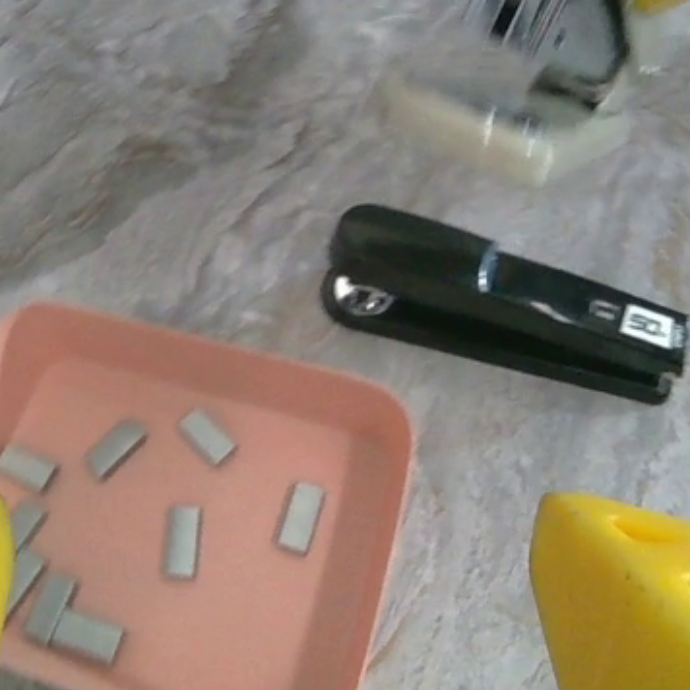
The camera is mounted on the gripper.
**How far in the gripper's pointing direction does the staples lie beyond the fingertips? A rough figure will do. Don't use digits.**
Six inches

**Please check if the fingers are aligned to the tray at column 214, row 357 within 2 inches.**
No

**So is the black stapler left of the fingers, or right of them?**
Right

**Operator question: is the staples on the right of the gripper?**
No

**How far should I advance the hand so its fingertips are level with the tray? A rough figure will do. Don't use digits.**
Eight inches

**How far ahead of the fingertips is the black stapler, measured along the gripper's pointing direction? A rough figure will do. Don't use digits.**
Eight inches

